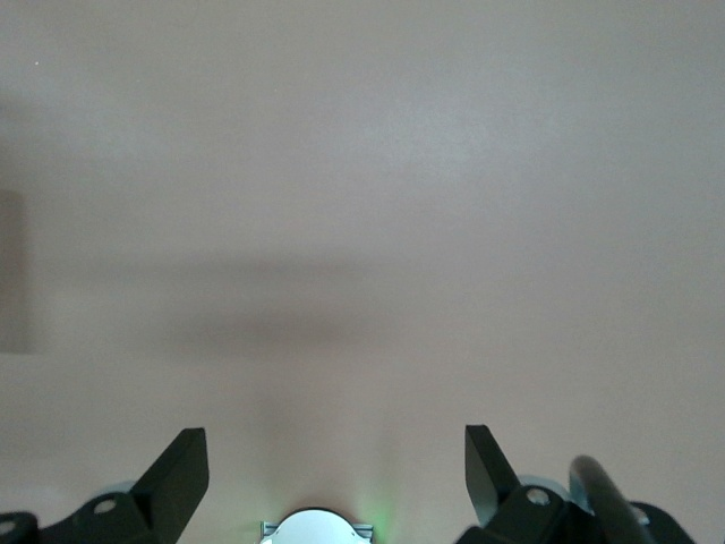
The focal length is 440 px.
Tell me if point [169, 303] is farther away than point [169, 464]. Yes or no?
yes
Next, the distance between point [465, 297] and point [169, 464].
56.4 cm
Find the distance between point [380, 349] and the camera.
66.7 cm
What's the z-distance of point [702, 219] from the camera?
62.1 cm
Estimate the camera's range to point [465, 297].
65.0 cm
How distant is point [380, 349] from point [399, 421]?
12.3 cm
